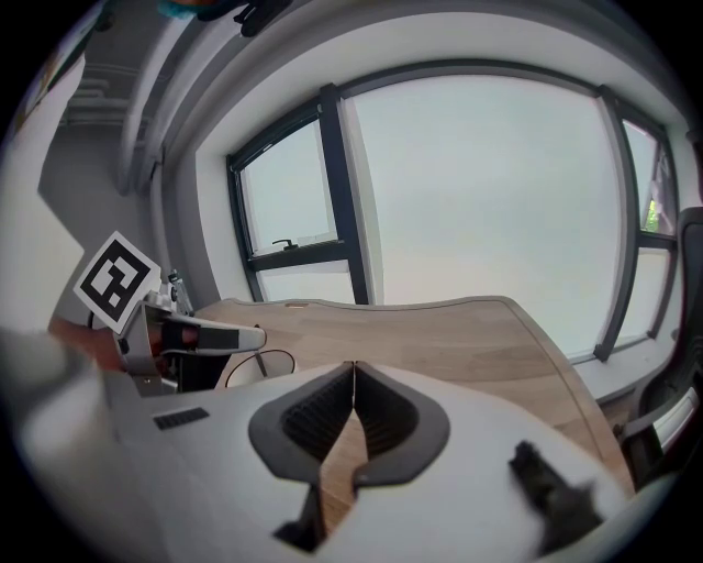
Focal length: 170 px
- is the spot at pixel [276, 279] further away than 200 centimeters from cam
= Nope.
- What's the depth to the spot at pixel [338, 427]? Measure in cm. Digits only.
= 8.7
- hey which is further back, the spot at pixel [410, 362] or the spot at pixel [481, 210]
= spot at pixel [481, 210]
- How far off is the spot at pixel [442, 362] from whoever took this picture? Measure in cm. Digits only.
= 23.2
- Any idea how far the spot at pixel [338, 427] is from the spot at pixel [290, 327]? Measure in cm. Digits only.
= 38.8
